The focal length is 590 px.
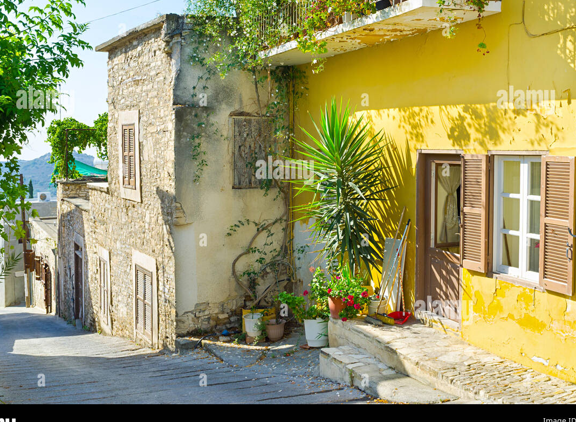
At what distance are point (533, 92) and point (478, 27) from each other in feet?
3.30

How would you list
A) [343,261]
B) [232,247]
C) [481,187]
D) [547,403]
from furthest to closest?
1. [232,247]
2. [343,261]
3. [481,187]
4. [547,403]

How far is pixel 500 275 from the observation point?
234 inches

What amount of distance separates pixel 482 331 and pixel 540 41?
295 cm

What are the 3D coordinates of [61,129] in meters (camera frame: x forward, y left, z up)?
(21.44, 8.35, 3.02)

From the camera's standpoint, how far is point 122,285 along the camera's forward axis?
37.1ft

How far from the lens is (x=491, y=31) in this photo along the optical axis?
5852 mm

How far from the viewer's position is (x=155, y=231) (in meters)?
9.47

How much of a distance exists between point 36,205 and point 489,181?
2662 cm

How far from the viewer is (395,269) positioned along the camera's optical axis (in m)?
7.33

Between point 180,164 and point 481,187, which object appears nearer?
point 481,187

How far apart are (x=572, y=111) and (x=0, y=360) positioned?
8753 mm

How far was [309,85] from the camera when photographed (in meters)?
9.09

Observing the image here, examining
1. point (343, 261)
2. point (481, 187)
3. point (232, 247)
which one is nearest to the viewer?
point (481, 187)

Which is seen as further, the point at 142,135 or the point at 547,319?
the point at 142,135

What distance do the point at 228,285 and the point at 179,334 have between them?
1.04m

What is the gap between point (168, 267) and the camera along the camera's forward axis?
9.08 meters

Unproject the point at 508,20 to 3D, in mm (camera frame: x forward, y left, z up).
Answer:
(5656, -2147, 1851)

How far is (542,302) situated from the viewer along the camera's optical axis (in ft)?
18.0

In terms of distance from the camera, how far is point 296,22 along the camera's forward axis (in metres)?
7.94

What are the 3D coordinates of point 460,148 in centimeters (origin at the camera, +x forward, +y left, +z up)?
(630, -186, 67)

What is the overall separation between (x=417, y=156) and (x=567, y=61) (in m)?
2.12

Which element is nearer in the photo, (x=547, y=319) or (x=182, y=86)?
(x=547, y=319)
